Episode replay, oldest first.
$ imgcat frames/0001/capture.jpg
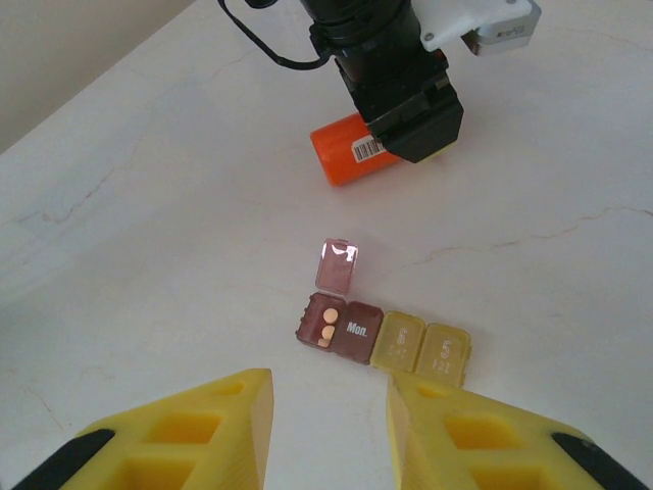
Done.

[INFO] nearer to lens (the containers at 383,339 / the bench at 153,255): containers
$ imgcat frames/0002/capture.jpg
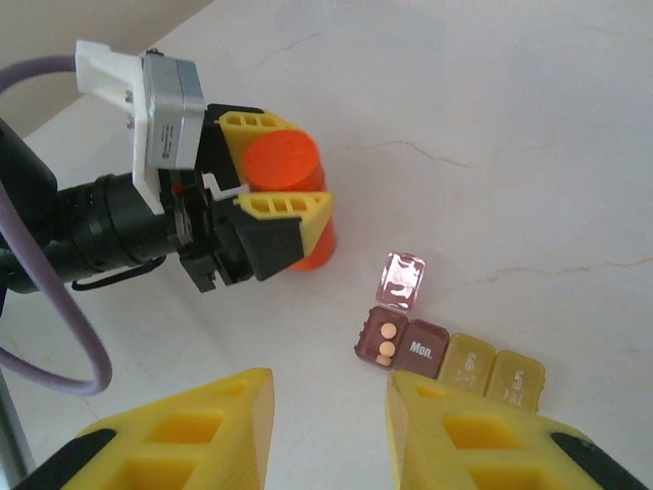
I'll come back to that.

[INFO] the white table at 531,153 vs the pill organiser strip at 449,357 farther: white table
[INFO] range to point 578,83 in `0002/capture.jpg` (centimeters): 36.7
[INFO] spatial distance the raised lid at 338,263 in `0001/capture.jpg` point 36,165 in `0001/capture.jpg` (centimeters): 45.1
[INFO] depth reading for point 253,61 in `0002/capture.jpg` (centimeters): 49.2
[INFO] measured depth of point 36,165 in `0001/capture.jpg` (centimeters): 50.9
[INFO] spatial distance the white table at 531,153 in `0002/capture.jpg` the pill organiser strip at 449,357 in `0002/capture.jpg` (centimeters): 20.0
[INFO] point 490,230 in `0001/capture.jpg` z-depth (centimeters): 31.2
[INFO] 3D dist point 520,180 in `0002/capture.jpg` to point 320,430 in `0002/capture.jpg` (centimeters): 25.3
